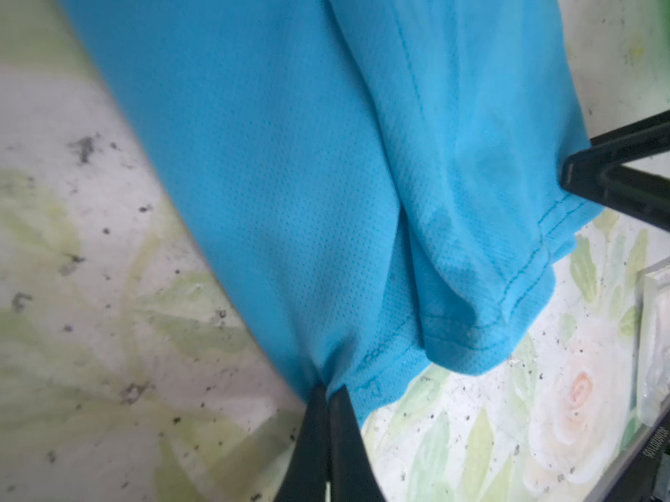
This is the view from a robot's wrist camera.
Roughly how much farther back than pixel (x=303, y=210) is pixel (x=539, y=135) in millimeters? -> 53 millimetres
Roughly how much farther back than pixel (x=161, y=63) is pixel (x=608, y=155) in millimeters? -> 66 millimetres
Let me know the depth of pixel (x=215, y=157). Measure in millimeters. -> 72 millimetres
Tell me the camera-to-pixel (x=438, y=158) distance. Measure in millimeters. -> 88 millimetres
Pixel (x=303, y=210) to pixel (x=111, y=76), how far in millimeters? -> 53 millimetres
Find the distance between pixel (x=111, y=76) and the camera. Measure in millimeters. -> 64 millimetres
